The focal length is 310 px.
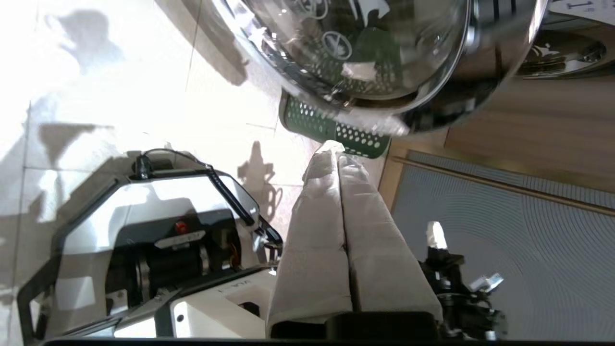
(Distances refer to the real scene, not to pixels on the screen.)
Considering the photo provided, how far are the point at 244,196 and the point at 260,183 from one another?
0.31m

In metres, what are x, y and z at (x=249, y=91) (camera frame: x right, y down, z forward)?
(-0.202, -0.302, 1.093)

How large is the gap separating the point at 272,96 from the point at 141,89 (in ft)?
1.46

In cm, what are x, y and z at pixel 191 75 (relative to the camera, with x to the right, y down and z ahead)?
(-35.6, -31.3, 95.9)

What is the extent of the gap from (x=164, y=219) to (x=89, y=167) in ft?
0.92

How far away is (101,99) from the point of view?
818 millimetres

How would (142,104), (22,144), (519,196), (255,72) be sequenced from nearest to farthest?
(22,144) < (142,104) < (255,72) < (519,196)

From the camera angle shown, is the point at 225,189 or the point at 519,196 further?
the point at 519,196

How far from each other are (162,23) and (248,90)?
0.33 m

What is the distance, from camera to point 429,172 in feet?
5.28

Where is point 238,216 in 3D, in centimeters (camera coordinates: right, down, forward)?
(-18.8, 10.9, 86.0)

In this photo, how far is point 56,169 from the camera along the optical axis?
30.70 inches

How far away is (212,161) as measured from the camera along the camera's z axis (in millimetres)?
1040

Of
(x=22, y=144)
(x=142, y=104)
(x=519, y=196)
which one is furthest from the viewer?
(x=519, y=196)

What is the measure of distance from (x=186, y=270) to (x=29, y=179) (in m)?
0.44

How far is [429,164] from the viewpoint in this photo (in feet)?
5.28

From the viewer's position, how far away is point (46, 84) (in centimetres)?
74.3

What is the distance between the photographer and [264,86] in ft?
3.72

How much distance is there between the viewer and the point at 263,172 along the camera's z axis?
46.93 inches

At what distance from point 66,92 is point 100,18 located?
0.21 m

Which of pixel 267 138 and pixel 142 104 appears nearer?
pixel 142 104

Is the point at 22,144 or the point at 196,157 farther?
the point at 196,157

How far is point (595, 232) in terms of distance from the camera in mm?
1153
